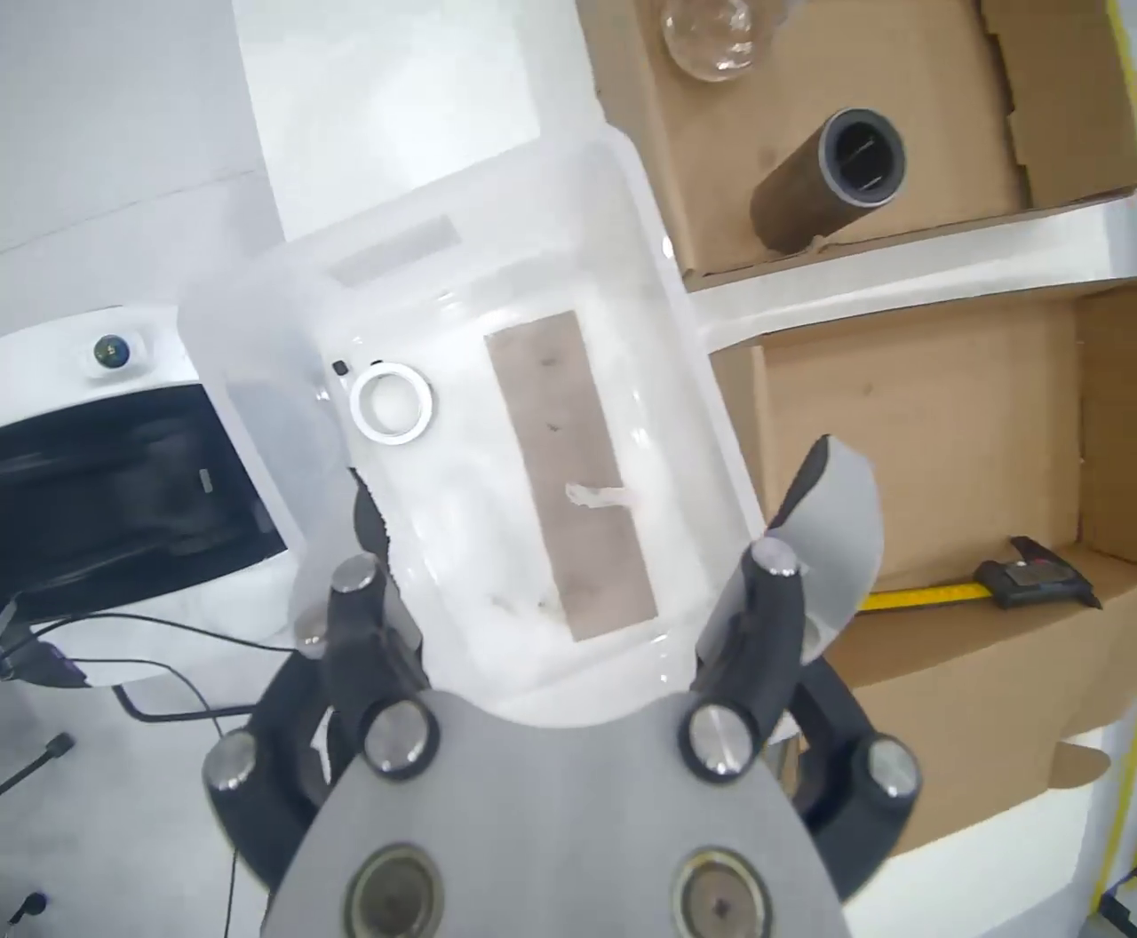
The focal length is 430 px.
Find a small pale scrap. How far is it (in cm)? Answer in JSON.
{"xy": [599, 495], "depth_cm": 28.1}
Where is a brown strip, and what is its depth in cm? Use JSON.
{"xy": [569, 470], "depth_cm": 27.7}
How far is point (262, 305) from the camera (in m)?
0.186
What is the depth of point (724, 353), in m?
0.249
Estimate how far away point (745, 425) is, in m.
0.238
